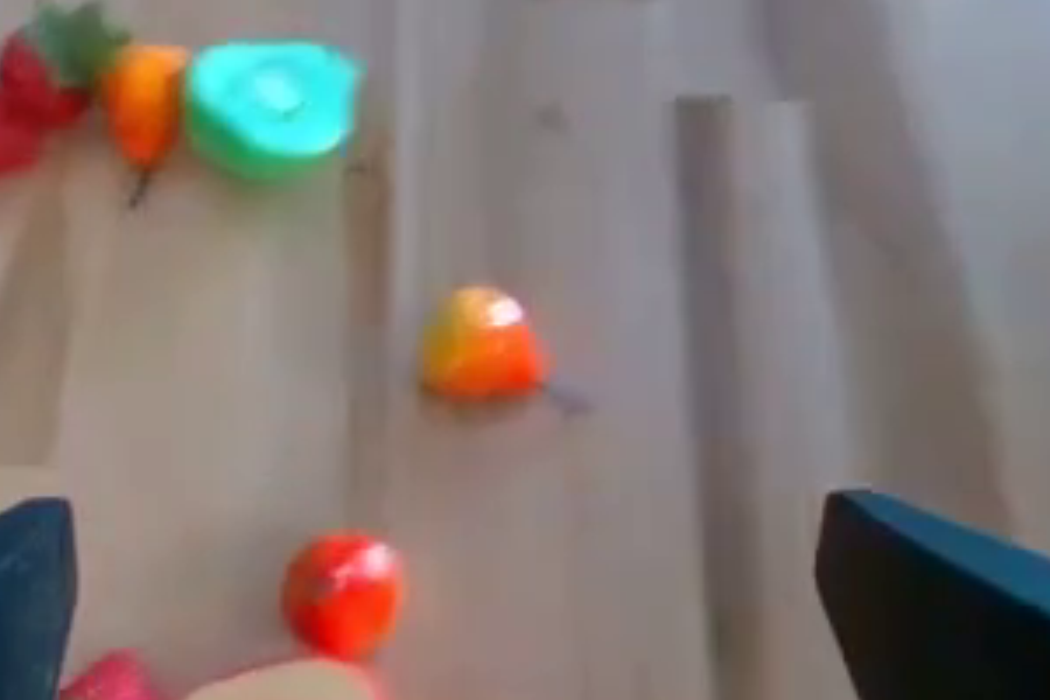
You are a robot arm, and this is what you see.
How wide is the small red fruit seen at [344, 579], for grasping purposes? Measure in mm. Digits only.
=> 29
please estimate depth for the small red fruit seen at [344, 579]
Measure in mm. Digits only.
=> 281
